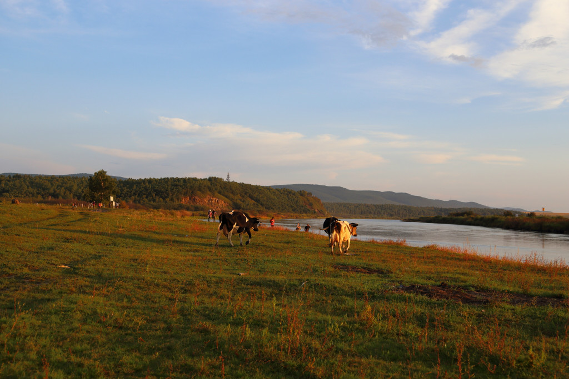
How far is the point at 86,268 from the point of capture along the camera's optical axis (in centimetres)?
1320

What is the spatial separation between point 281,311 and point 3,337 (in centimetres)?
558

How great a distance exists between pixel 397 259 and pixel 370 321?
42.2 ft

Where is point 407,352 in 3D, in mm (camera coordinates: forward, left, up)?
(7023, -2384, -3179)

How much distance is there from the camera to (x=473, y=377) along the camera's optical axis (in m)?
6.12

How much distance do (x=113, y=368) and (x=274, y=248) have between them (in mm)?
16915

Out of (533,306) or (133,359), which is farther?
(533,306)

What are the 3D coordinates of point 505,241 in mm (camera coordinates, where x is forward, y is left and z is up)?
(43312, -26569, -6267)

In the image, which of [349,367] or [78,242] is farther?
[78,242]

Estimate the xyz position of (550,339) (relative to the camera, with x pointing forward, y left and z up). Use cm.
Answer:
(768, -565, -320)

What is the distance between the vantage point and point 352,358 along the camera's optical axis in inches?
260

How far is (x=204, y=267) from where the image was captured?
14.8 metres

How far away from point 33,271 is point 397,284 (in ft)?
41.5

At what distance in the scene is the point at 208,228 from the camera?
35.0 m

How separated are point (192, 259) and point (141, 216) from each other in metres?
29.1

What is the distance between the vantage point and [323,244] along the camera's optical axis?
88.5 ft

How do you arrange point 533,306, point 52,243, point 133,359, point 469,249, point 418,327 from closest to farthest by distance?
point 133,359
point 418,327
point 533,306
point 52,243
point 469,249

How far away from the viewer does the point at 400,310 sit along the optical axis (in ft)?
30.9

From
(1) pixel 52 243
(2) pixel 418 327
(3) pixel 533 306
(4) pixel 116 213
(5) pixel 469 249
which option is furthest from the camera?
(4) pixel 116 213

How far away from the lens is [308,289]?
1170 centimetres

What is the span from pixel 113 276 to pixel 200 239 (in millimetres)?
13282

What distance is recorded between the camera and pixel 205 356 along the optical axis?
649 centimetres

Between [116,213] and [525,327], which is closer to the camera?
[525,327]
